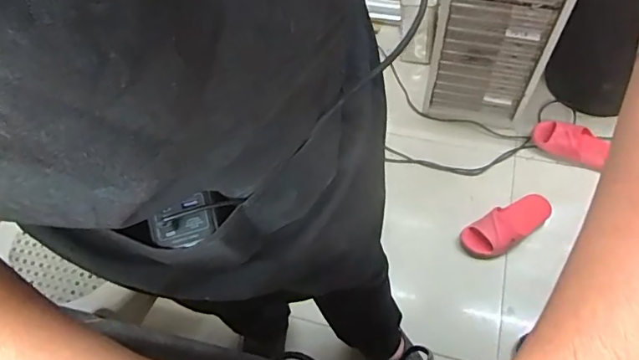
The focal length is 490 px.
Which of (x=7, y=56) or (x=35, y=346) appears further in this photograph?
(x=35, y=346)

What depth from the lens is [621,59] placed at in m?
1.215

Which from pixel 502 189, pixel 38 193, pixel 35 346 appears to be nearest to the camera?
pixel 38 193

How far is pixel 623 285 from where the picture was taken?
18.1 cm

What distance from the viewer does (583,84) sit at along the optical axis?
135.9 centimetres

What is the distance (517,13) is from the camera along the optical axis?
111.9 centimetres

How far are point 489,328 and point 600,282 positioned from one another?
41.68 inches

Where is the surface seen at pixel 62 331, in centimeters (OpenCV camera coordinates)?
(-13.6, 8.0, 25.7)

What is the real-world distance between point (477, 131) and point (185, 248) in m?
1.227

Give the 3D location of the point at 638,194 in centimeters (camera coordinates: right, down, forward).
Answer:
(12.6, 0.6, 19.2)

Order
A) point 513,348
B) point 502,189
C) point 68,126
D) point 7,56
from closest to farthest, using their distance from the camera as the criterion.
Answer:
point 7,56
point 68,126
point 513,348
point 502,189

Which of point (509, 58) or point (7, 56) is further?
point (509, 58)

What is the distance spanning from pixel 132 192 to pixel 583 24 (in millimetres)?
1413

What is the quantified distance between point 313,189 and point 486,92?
3.547ft

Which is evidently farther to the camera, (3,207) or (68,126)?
(3,207)

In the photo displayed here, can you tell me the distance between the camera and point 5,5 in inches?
4.00

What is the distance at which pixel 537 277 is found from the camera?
1.309 meters

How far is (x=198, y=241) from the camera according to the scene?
35.3 centimetres

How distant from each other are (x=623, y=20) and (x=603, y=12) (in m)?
0.063

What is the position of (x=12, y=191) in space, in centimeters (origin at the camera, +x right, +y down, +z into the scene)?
(-12.1, 0.4, 19.1)

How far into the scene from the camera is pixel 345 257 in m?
0.663

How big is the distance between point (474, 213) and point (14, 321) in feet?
4.034

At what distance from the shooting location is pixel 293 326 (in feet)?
3.790
